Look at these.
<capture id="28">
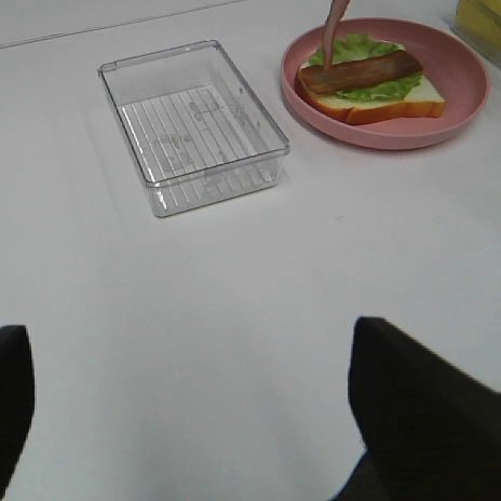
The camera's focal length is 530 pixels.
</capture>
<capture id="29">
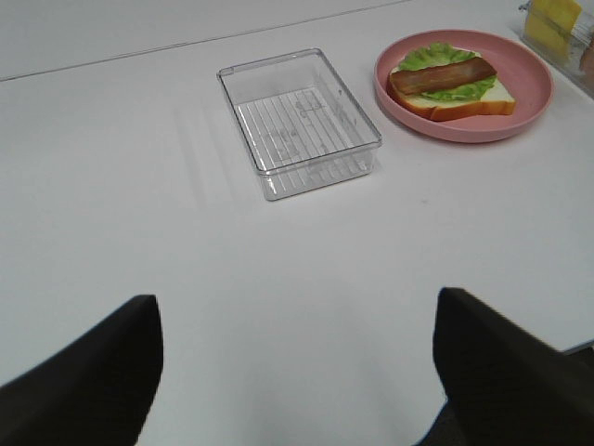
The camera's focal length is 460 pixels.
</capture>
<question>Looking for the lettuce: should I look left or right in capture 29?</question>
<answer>Right.</answer>
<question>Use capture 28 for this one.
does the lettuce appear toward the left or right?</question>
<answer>Right.</answer>
